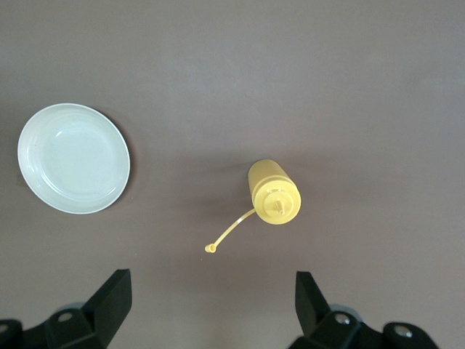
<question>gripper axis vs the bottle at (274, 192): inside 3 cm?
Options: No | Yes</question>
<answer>No</answer>
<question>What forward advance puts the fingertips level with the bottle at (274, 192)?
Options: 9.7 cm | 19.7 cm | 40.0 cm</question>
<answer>19.7 cm</answer>
